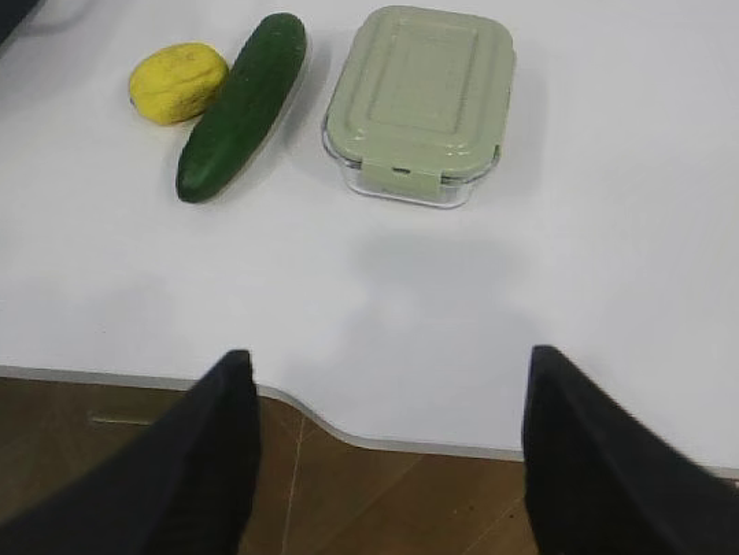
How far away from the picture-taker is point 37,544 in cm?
6.9

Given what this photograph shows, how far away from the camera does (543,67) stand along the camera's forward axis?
0.49 metres

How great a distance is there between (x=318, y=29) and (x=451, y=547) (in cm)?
85.7

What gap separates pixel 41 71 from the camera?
0.48 m

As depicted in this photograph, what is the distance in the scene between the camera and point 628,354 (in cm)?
36.7

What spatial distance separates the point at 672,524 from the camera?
69 millimetres

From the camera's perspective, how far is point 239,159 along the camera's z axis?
41.2cm

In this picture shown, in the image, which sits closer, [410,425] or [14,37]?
[410,425]

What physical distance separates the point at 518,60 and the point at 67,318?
34.9cm

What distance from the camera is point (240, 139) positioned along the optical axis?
411 millimetres

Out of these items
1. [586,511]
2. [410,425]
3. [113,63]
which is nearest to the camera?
[586,511]

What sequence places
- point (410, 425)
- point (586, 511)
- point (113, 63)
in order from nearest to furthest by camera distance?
point (586, 511), point (410, 425), point (113, 63)

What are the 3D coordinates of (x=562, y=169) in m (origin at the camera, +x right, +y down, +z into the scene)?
(0.127, -0.071, 0.436)

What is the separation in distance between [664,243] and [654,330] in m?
0.06

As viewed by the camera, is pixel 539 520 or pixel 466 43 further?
pixel 466 43

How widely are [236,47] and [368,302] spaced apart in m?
0.23

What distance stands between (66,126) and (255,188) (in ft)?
0.45

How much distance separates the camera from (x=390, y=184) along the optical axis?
0.39 metres

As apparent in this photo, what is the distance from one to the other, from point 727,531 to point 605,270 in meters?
0.34

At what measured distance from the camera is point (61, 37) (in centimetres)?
50.0

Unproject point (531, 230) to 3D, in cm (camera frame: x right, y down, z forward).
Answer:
(10.0, -2.9, 41.0)

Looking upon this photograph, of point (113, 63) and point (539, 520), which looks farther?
point (113, 63)

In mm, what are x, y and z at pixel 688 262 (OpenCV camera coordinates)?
(191, -9, 398)
